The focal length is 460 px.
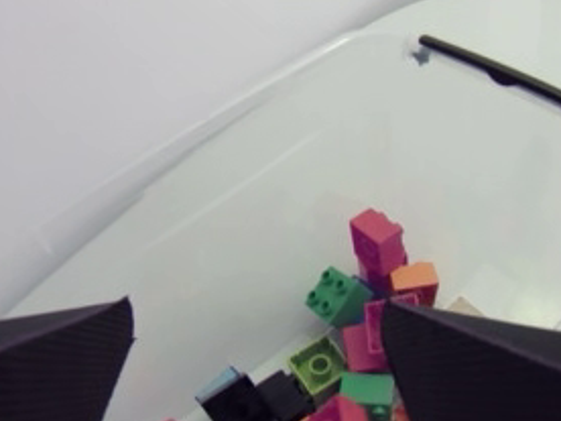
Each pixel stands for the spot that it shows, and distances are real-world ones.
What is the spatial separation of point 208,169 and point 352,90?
96mm

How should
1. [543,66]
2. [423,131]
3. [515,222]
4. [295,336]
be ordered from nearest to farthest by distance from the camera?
[515,222] → [423,131] → [295,336] → [543,66]

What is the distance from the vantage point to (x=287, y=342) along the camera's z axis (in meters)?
0.319

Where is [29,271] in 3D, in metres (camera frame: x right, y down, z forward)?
(-0.113, 0.029, 0.185)

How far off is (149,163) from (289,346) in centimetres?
17.7

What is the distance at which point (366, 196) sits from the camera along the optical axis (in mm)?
301

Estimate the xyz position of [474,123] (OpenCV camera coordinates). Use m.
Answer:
(0.100, -0.044, 0.219)

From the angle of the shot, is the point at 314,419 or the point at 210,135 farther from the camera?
the point at 314,419

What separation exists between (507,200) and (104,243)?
0.680 feet

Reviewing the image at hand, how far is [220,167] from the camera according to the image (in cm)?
22.6

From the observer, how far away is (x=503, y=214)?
9.31 inches

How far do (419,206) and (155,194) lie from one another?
169 mm

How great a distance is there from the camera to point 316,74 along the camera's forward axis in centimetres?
23.6

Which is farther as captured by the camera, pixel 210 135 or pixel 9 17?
pixel 9 17

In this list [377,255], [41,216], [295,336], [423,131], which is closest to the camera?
[423,131]

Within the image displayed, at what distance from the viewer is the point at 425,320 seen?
0.087 m

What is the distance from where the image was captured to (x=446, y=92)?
0.734ft

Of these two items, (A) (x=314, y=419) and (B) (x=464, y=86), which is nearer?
(B) (x=464, y=86)

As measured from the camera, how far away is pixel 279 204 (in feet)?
0.848

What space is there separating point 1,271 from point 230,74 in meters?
0.379

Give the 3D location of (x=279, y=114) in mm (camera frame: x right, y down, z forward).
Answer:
(0, -49, 234)

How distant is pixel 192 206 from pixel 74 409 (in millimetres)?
159

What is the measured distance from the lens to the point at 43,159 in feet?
1.228
